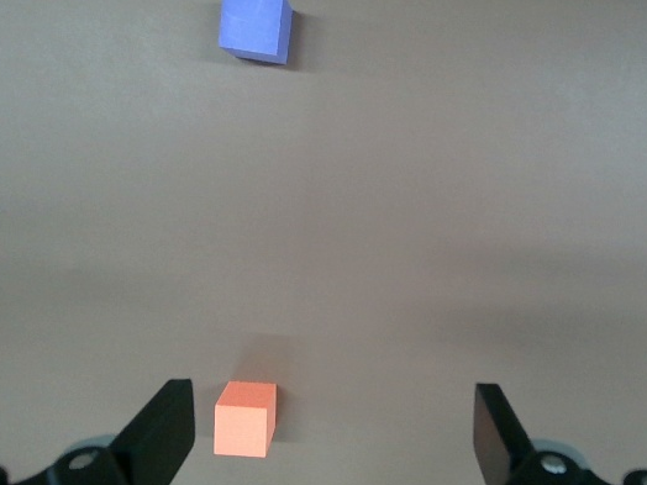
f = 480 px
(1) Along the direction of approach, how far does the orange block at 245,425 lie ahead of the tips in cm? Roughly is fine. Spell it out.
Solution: thirty-six centimetres
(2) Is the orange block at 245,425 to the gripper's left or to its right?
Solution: left
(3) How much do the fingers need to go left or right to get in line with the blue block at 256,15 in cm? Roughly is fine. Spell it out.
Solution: left by ten centimetres
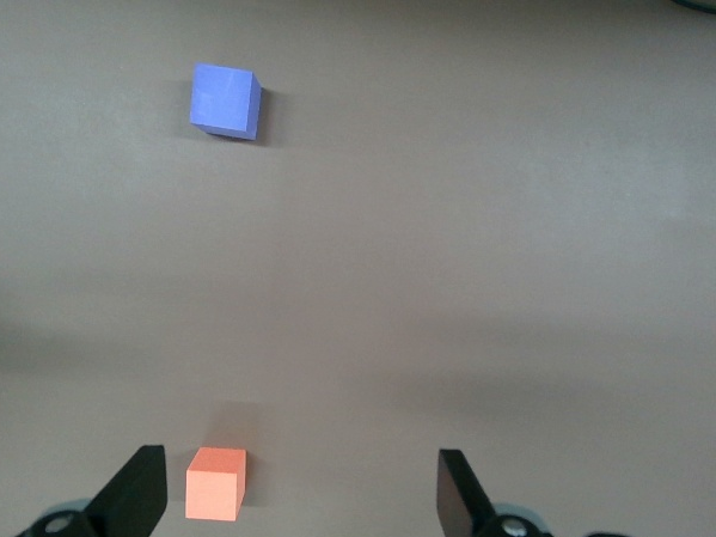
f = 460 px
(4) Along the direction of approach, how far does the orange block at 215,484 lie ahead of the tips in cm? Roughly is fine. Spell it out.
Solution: thirty-six centimetres
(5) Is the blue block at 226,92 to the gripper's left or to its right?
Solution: left
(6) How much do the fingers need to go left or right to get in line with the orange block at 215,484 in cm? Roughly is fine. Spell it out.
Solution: left by thirteen centimetres
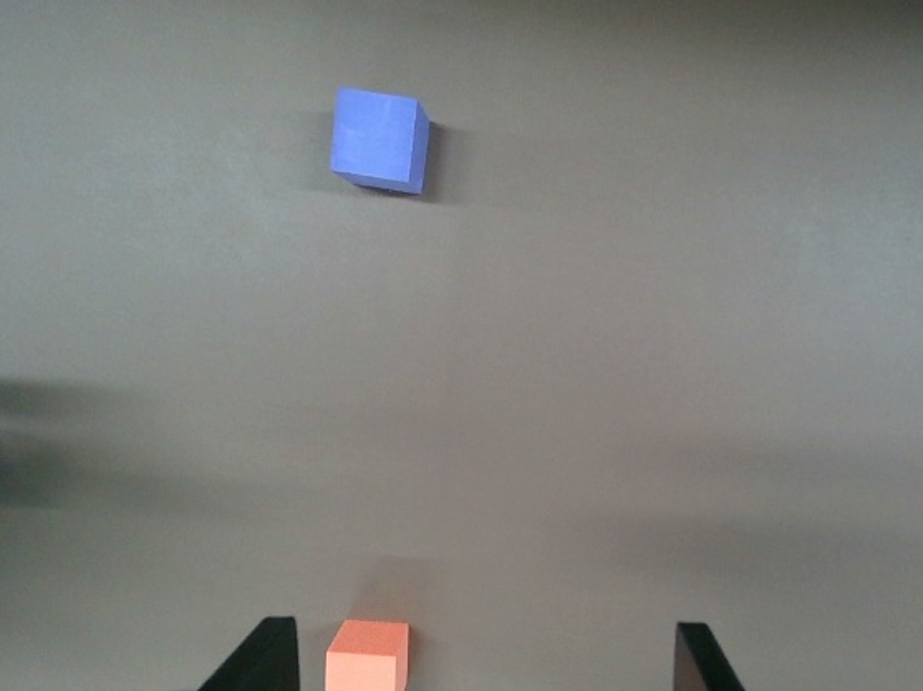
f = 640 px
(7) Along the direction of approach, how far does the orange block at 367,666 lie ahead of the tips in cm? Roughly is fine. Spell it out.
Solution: thirty-six centimetres
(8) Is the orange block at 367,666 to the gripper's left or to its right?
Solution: left
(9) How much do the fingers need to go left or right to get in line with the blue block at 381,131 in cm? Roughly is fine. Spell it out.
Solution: left by ten centimetres
